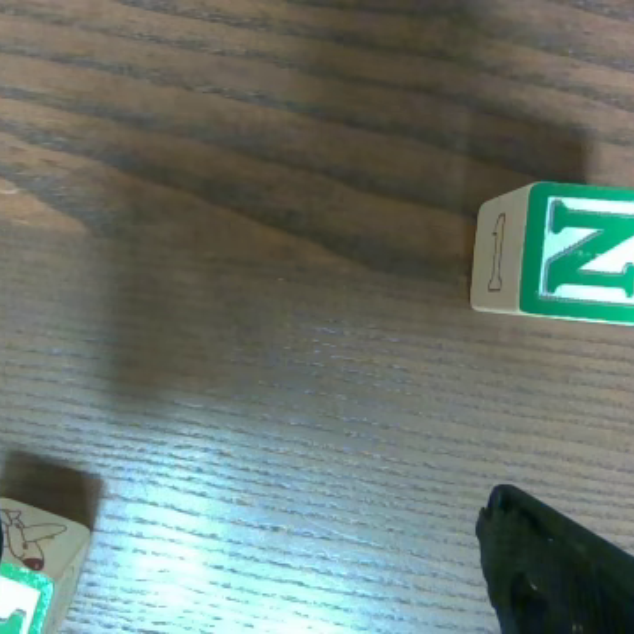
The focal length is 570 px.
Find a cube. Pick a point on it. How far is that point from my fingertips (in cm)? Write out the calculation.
Where the fingertips would meet: pixel (229, 520), depth ≈ 9.5 cm
Cube: pixel (566, 243), depth ≈ 12.4 cm
Forward = object depth − fingertip depth = 12.4 − 9.5 = 2.9 cm
Right of the fingertips ≈ 7.3 cm
Down from the fingertips ≈ -5.0 cm
Distance = √(forward² + right² + down²) = √(2.9² + 7.3² + (-5.0)²) = 9.3 cm
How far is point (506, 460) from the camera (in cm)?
15.7
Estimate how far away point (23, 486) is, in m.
0.16
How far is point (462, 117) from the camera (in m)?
0.15
